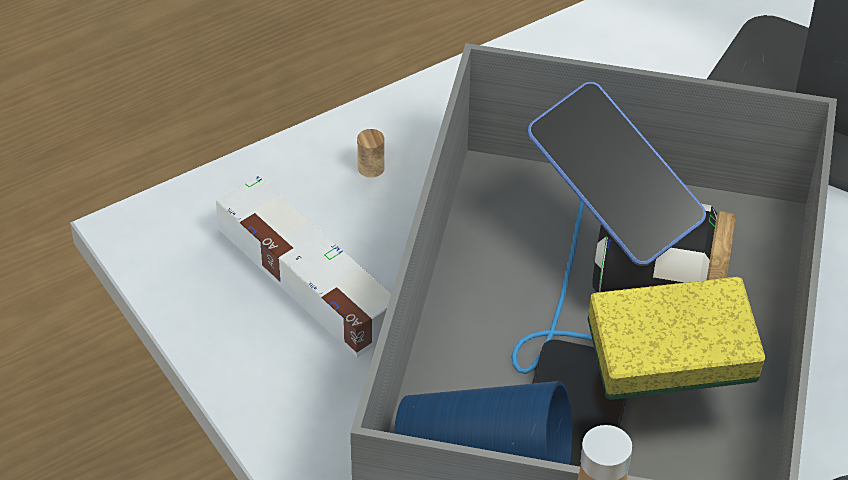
**Find the distance between the sponge at x=675, y=338 and the camera.**
Roughly 1.39 m

**How far away from the viewer does the cup at x=495, y=419 sit?**
Roughly 1.36 m

**From where this photo was taken, how far away is the phone at x=616, y=173?**
Roughly 1.49 m

**Could you tell me how far apart the box at x=305, y=264 and the sponge at x=675, y=338 really are?**
Roughly 0.31 m

**what is distance between the phone at x=616, y=173 and the point at x=664, y=156**
Roughly 0.13 m

